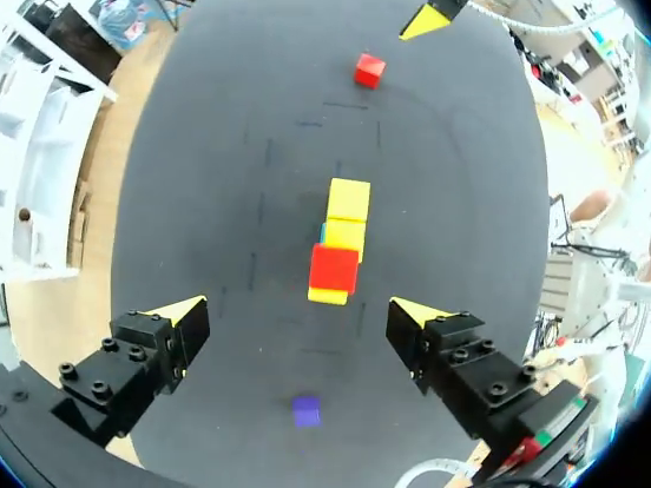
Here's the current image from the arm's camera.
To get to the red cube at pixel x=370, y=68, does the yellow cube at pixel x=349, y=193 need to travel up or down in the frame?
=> up
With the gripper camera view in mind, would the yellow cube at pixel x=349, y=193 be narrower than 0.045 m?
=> yes
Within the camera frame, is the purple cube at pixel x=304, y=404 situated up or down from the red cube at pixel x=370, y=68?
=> down
